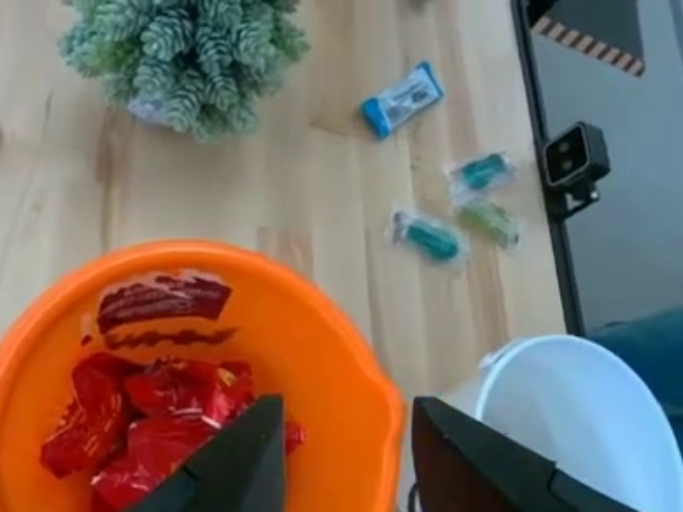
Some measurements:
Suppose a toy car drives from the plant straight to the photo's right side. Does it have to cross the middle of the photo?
yes
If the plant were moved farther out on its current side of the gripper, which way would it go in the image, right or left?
left
